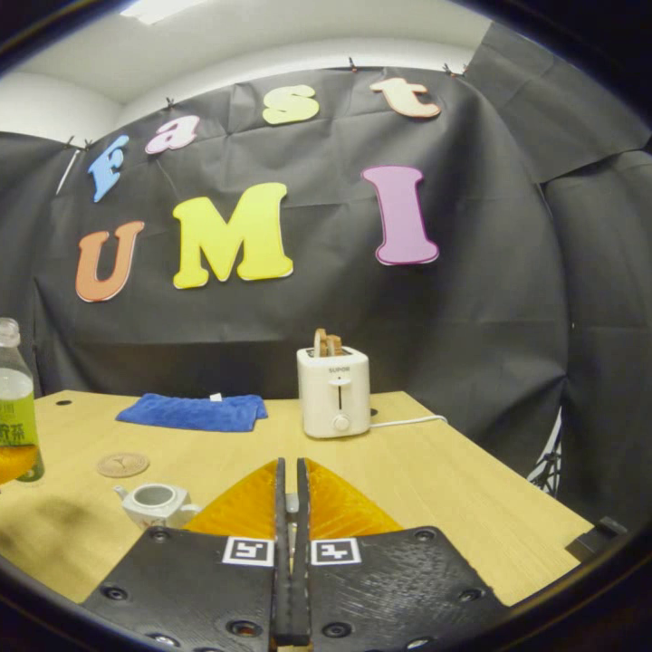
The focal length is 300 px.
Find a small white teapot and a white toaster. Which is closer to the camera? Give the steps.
Small white teapot: pixel (158, 505), depth ≈ 22.6 cm
White toaster: pixel (334, 374), depth ≈ 51.4 cm
Depths: 22.6 < 51.4
Closer: small white teapot
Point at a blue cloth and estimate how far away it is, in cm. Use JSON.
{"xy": [230, 415], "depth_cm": 66.9}
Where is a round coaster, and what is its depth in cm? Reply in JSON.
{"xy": [121, 465], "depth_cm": 40.5}
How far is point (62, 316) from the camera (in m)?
0.953
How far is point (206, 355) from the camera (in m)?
0.842
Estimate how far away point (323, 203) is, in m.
0.712
